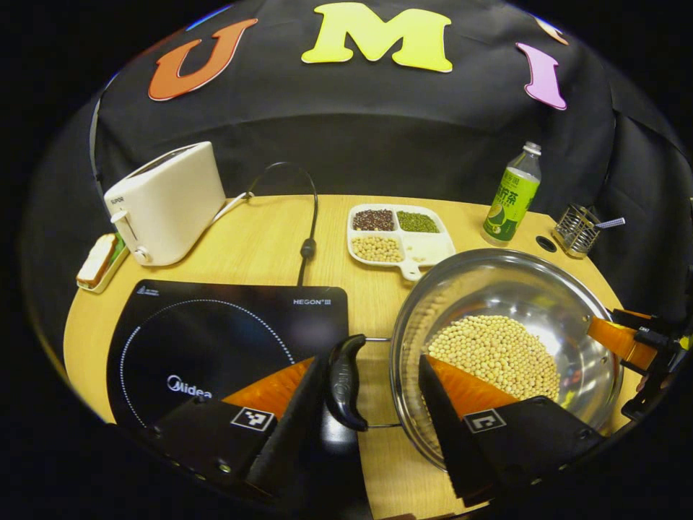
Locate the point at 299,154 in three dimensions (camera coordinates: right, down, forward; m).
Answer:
(-0.112, -0.268, 0.467)

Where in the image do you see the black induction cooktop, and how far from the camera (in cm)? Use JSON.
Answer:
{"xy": [221, 333], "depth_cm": 16.6}

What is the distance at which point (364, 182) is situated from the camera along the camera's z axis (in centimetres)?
51.9

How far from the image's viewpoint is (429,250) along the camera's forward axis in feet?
0.97

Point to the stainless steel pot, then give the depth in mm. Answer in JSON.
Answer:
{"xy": [554, 303], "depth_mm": 178}

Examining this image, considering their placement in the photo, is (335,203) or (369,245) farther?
(335,203)

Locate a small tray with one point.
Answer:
[105, 279]

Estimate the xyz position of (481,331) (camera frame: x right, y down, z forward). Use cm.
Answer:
(13.5, 8.3, 19.4)

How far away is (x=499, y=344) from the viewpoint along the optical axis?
0.592ft

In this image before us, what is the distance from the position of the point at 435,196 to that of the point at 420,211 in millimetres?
197

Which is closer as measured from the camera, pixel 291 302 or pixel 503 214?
pixel 291 302

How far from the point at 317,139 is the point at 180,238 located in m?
0.36

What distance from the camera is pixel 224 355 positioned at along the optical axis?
0.493 ft

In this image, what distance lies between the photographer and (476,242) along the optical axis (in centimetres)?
32.8

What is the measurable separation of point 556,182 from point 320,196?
668mm

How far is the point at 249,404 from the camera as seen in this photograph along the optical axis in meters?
0.08

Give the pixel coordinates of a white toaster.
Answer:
(163, 202)

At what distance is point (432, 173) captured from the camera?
18.93 inches

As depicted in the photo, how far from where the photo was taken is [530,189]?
237mm

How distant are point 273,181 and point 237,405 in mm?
527
